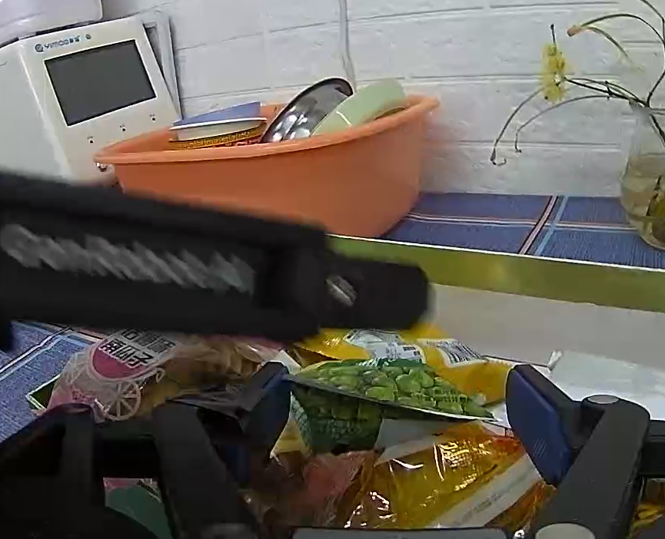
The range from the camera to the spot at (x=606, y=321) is 27.1 centimetres.
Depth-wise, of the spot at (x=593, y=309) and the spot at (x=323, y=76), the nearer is the spot at (x=593, y=309).
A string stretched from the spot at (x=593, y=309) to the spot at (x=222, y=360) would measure 18.7 centimetres.
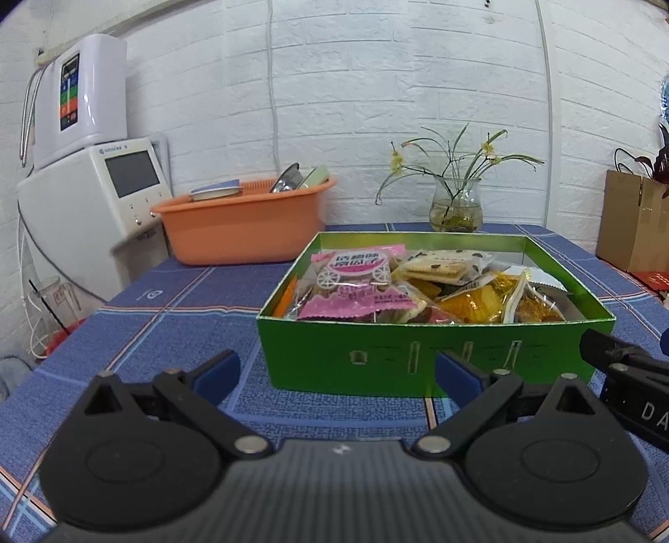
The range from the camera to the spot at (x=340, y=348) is 21.2 centimetres.
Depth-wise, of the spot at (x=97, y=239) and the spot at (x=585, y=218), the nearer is the spot at (x=97, y=239).
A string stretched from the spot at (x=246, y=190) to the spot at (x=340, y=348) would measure 57.7 centimetres.
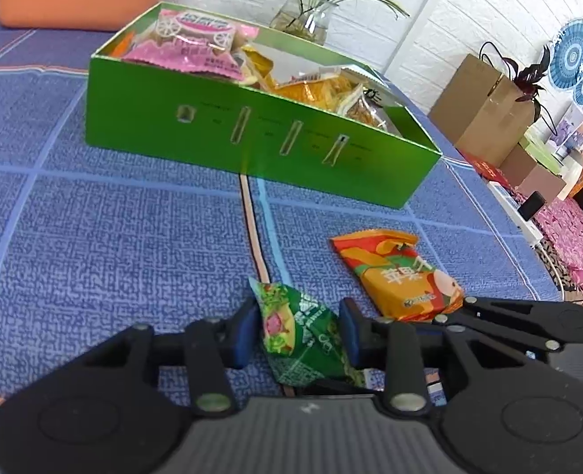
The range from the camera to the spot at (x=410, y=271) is 21.0 centimetres.
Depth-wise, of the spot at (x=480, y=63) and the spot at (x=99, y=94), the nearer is the spot at (x=99, y=94).
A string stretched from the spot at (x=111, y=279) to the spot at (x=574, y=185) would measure 190.9 centimetres.
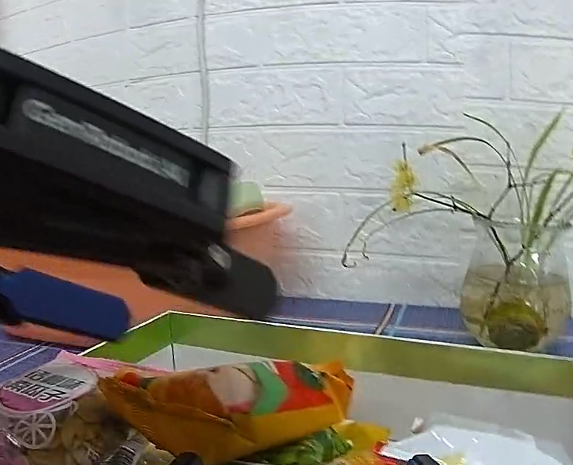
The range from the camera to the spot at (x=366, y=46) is 63.2 centimetres.
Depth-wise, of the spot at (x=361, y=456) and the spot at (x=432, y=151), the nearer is the spot at (x=361, y=456).
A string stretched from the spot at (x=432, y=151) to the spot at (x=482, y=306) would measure 19.3 centimetres.
